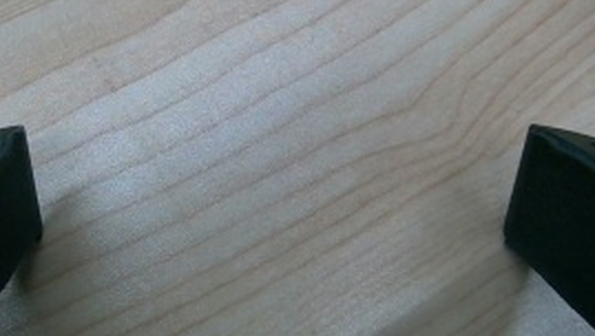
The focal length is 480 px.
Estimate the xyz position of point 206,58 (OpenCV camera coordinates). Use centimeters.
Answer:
(-2.1, -2.5, 10.7)

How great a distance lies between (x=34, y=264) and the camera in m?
0.09

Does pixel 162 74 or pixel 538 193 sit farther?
pixel 162 74

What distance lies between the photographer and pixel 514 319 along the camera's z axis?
0.312 ft

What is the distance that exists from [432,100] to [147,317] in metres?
0.07

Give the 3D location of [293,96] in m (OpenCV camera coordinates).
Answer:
(-0.001, -0.016, 0.107)

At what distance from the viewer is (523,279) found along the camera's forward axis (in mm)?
98

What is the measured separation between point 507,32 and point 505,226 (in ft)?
0.16

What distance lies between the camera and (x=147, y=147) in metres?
0.10

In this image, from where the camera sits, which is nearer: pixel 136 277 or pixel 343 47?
pixel 136 277

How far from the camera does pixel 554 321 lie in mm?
96

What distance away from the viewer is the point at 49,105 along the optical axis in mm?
98

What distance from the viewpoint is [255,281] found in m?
0.09

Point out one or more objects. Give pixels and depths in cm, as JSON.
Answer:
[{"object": "table", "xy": [235, 91], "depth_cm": 10.5}]

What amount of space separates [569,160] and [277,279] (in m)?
0.05

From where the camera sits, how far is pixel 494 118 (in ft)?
0.36

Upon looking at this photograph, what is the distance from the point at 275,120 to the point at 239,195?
1.9 cm
